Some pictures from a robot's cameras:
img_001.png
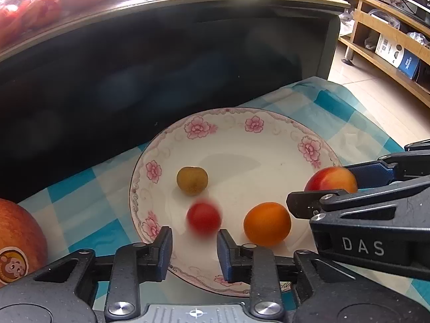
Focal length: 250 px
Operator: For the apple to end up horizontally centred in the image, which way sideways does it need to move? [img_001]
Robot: Left.
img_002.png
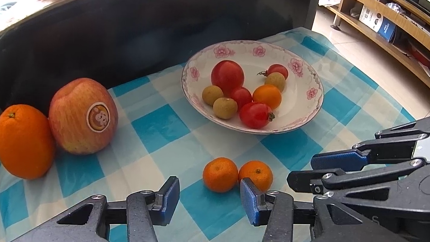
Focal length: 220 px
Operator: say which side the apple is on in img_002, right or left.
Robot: Left.
